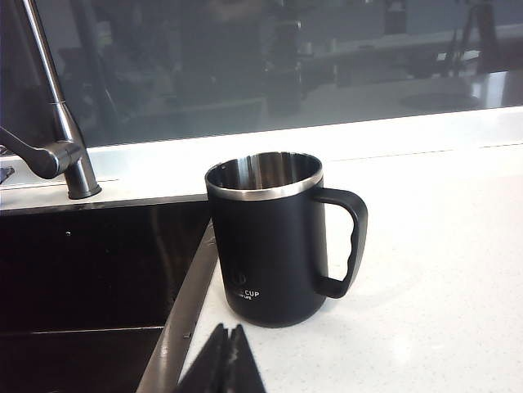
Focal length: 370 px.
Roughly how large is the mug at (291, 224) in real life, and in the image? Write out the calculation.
Actual size ≈ 12.8 cm
Edge pixels: (278, 152), (308, 318)
Size in pixels = √((308 - 278)² + (318 - 152)²) = 169 px
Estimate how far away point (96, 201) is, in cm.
55.1
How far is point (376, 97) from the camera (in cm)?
58.7
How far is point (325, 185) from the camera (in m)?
0.52
